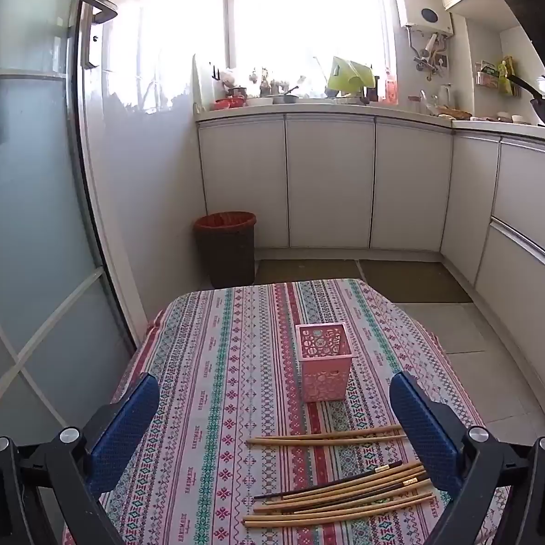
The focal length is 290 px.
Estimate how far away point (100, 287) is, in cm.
45.7
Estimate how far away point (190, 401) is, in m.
0.426
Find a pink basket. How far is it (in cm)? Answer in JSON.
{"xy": [323, 348], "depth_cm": 44.2}
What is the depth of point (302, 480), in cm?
30.9
